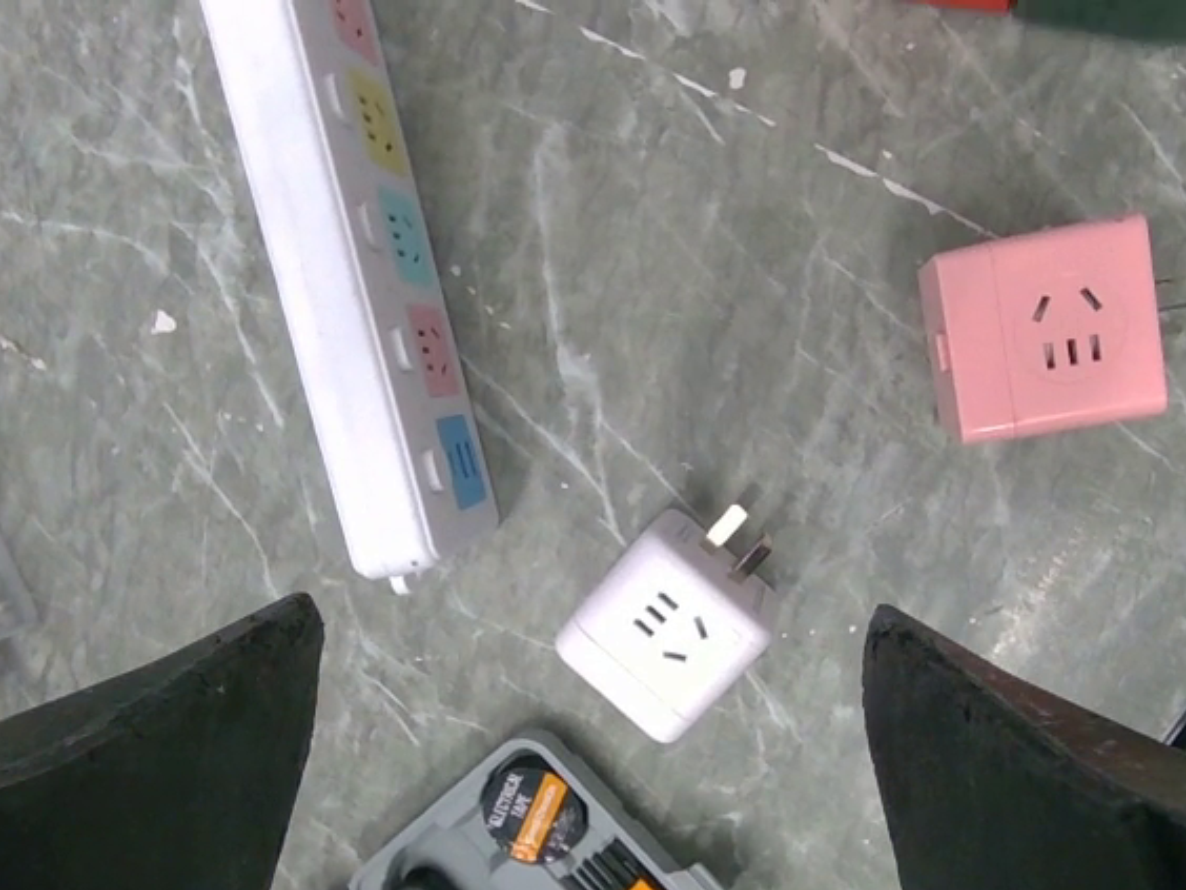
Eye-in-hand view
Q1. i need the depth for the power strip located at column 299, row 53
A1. 28.0 cm.

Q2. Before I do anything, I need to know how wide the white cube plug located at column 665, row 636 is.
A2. That'd be about 6.9 cm.

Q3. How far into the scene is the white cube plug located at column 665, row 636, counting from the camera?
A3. It's roughly 30.7 cm from the lens.

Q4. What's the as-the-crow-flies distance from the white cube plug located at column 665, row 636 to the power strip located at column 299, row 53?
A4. ~21.9 cm

